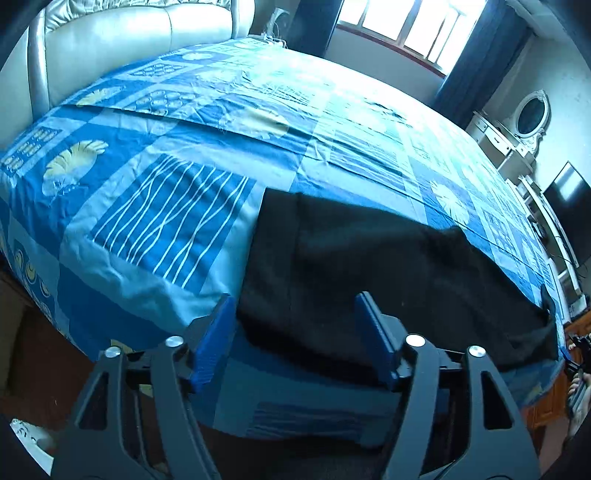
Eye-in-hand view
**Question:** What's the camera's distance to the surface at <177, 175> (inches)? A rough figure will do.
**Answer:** about 10 in

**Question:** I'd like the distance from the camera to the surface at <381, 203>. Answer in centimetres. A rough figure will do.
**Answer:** about 32 cm

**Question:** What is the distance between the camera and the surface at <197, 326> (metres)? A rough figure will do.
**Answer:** about 0.08 m

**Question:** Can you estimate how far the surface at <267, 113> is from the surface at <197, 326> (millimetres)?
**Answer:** about 433 mm

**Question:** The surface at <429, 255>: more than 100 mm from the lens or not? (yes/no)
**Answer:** yes

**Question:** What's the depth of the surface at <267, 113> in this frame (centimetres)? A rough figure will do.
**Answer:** about 41 cm

